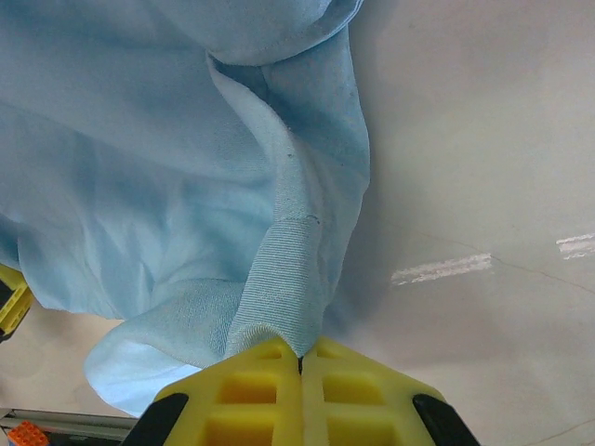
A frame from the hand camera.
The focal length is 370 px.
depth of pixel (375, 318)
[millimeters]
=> 235 millimeters.
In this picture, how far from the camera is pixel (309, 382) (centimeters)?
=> 6.8 centimeters.
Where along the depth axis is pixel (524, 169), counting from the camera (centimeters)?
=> 16.7 centimeters.
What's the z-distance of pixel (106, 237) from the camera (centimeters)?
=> 27.9 centimeters.
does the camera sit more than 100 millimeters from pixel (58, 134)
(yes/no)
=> Yes.
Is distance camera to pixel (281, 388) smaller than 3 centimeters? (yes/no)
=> No.
